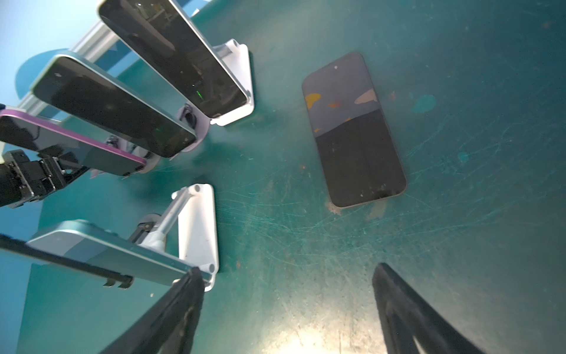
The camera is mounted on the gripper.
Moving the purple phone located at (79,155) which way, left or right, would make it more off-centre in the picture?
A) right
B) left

B) left

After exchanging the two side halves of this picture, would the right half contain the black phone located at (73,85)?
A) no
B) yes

B) yes

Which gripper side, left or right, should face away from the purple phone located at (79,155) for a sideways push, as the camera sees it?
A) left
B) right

B) right

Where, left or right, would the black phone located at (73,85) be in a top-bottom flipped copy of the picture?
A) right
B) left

B) left

